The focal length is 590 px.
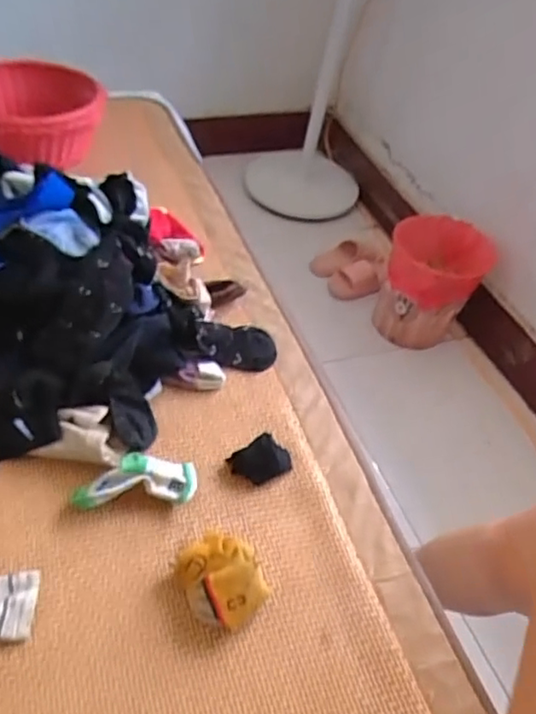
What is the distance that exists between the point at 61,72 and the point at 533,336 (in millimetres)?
1144

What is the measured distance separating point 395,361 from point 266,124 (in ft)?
3.510

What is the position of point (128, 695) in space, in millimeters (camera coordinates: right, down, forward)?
(-124, 303, 496)

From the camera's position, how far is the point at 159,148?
108.8 cm

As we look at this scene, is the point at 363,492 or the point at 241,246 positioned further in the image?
the point at 241,246

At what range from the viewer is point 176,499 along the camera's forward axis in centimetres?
61.9

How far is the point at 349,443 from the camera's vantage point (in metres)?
0.734

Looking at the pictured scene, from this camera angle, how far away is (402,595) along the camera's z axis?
59.1 centimetres

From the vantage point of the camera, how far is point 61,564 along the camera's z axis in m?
0.570

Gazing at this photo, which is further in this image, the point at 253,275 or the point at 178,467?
the point at 253,275

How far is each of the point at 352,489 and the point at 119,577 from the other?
0.273 metres

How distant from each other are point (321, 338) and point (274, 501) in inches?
46.20

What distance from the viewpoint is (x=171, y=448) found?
68.8 cm

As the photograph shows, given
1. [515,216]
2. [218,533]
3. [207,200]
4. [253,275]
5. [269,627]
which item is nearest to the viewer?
[269,627]

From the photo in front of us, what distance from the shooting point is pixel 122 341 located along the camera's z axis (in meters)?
0.683

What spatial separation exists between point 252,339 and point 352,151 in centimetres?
142.8

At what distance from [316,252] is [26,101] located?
3.058ft

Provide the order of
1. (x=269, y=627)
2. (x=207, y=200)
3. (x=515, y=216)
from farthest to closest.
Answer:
(x=515, y=216) > (x=207, y=200) > (x=269, y=627)

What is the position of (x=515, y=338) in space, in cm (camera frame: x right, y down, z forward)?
(57.5, -3.9, 145.6)

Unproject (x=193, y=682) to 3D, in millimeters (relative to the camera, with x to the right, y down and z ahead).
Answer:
(-68, 298, 514)

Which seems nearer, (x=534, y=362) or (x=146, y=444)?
(x=146, y=444)

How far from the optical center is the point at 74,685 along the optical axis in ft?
1.624

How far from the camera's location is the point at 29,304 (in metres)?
0.691
